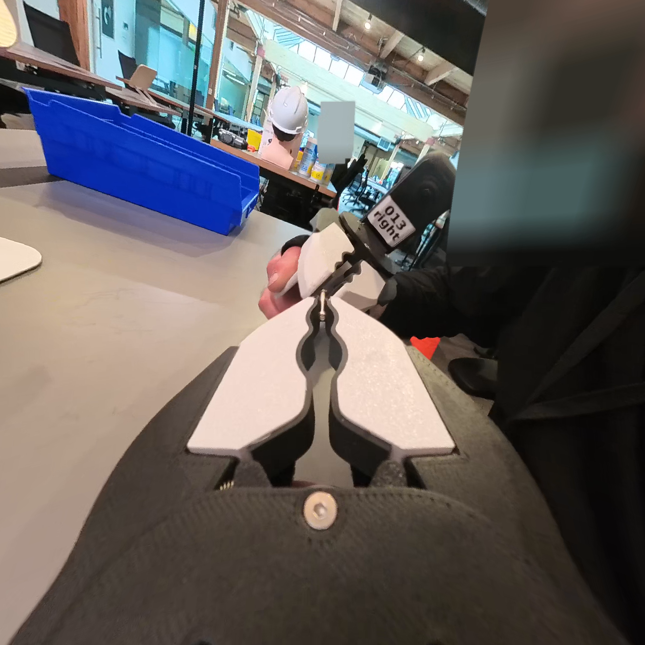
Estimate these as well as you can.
At what distance from the camera does the gray table seen at (104, 331) appear? Report lengths in cm. Reply in plain English. Close to 21.9 cm.
What is the depth value of the surface at (80, 352)? Report lengths in cm. Reply in plain English. Looks like 19.7 cm.
How long would a straight line from the blue bin seen at (146, 164) to the gray table seen at (104, 331) be? Report lengths in cm. Reply in plain English. Around 31.2 cm, point to point.
The blue bin seen at (146, 164) closer than the surface at (114, 65)? (Y/N) Y
how far apart the surface at (114, 65) and the surface at (25, 492)
Report lengths in cm. Reply in plain English. My estimate is 747.0 cm.
Along the viewing direction, how far away is the surface at (141, 17)? Report lengths in cm. Reply in plain English. Roughly 497.2 cm.
Depth to the surface at (25, 492), please. Report lengths in cm. Reply in plain English. That's 12.9 cm.
